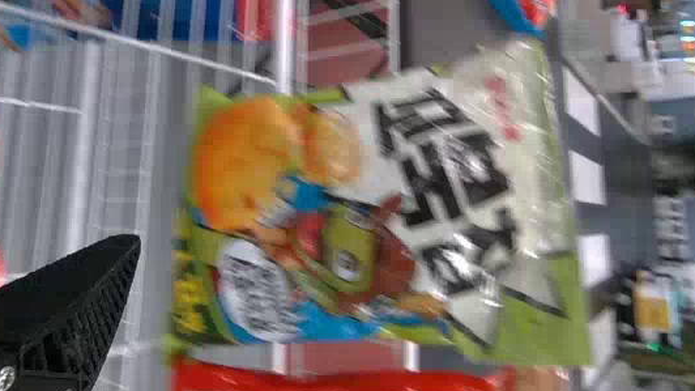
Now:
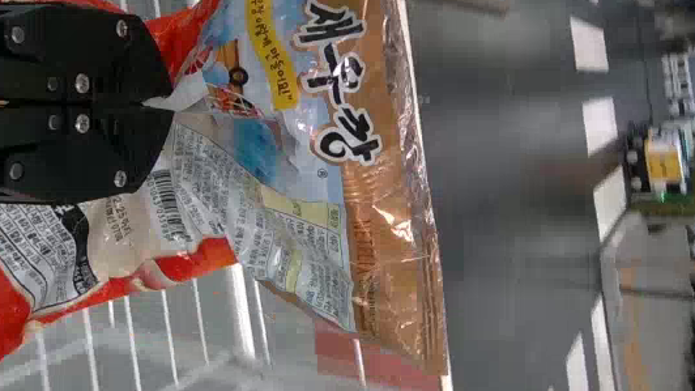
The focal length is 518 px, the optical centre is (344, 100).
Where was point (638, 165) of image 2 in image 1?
[628, 309]
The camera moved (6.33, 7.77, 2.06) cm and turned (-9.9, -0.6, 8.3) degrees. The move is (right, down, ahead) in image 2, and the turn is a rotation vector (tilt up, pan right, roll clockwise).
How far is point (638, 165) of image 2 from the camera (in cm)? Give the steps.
In image 1: (628, 309)
Lens distortion: small
With the camera's turn undone = (628, 309) rotated by (9.9, 0.6, -8.3) degrees = (642, 171)
Parallax in y = 171 - 165 = 6 px, too small to triangulate
Depth ≈ 597.6 cm
